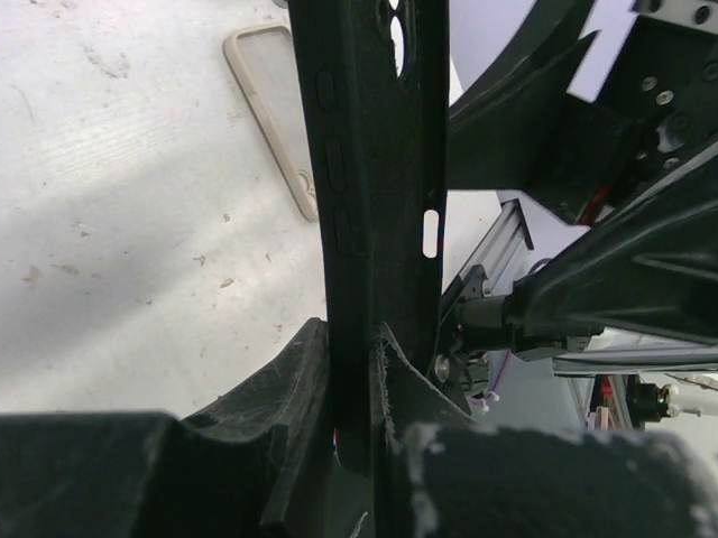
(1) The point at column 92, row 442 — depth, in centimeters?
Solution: 3.3 centimeters, roughly.
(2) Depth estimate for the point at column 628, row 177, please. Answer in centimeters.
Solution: Somewhere near 19.8 centimeters.
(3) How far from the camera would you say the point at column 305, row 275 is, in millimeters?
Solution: It's roughly 382 millimeters from the lens.
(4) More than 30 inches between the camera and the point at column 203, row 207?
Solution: No
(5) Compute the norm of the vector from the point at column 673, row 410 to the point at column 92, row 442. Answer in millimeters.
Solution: Best guess: 1574 millimeters.
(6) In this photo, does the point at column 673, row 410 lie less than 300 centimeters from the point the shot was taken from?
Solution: Yes
